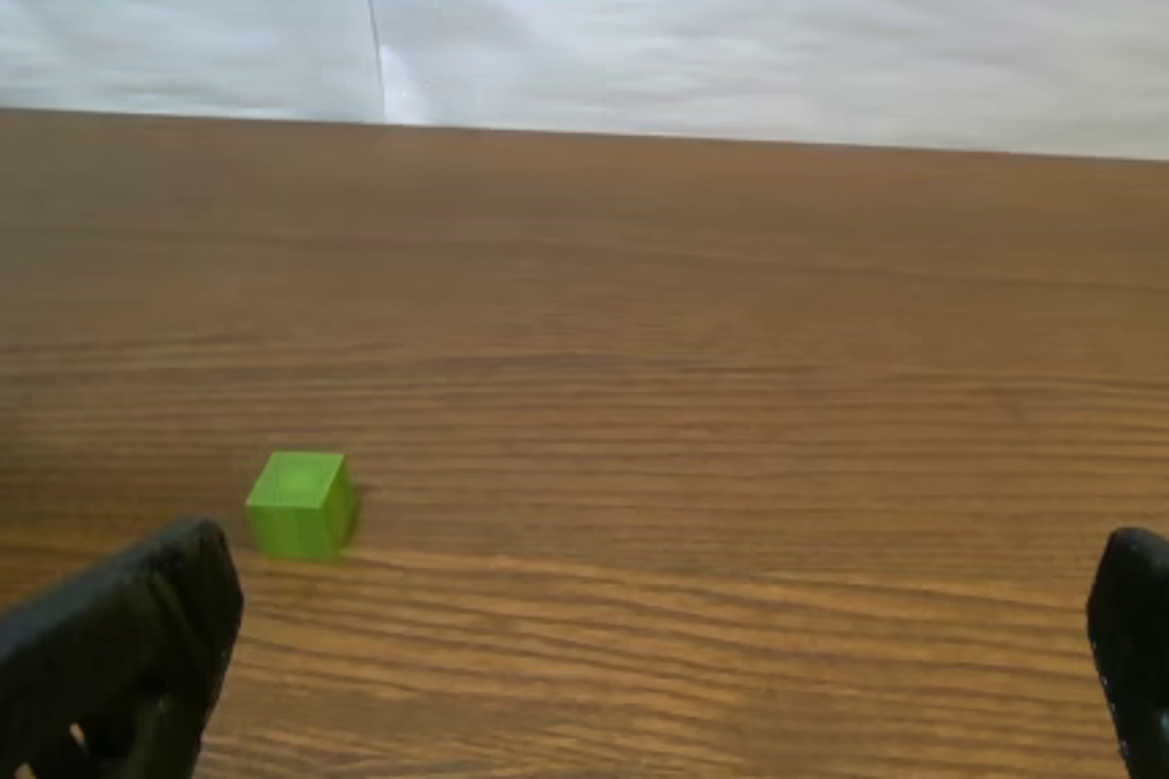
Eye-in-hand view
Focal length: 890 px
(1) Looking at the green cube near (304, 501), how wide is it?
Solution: 0.036 m
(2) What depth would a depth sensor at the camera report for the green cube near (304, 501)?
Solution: 0.297 m
